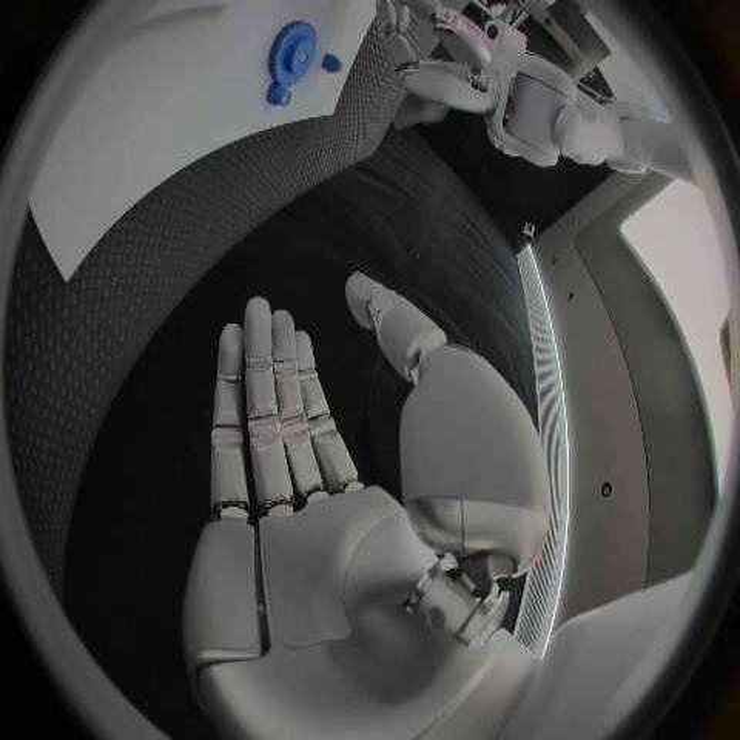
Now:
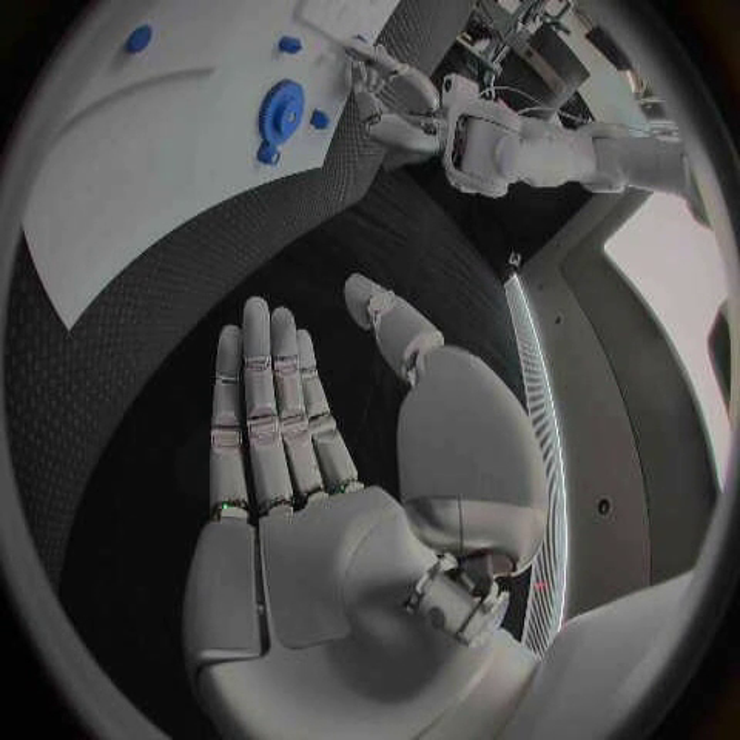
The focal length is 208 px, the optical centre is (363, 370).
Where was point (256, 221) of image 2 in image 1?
[265, 167]
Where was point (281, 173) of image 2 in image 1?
[291, 116]
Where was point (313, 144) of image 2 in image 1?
[325, 88]
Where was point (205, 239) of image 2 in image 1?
[210, 183]
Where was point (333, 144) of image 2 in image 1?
[345, 91]
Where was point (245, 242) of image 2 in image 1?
[253, 190]
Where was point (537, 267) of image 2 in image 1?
[551, 240]
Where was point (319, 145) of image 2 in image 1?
[331, 90]
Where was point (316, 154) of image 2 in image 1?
[328, 100]
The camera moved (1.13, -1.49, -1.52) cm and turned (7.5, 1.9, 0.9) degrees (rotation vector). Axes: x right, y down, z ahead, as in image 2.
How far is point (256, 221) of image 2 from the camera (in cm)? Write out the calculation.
Same point in image 1: (265, 167)
Lens distortion: too large to triangulate
Depth ≈ 24.5 cm
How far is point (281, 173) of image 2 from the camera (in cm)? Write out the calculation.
Same point in image 1: (291, 116)
Lens distortion: too large to triangulate
Depth ≈ 22.0 cm
